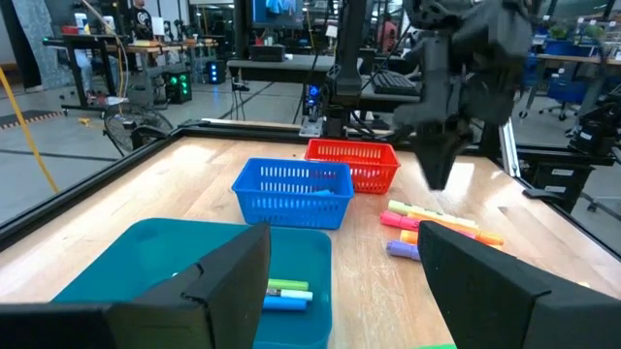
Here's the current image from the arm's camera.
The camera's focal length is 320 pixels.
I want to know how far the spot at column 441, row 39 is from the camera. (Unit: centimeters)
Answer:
Around 39.8 cm
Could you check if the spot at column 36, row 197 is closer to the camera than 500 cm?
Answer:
Yes
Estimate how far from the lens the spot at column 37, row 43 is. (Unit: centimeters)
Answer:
Around 359.2 cm
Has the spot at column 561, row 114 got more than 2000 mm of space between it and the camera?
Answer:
Yes
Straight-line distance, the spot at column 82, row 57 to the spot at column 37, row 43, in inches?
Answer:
Around 25.9 in
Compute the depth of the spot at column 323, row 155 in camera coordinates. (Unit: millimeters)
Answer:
Around 620 mm
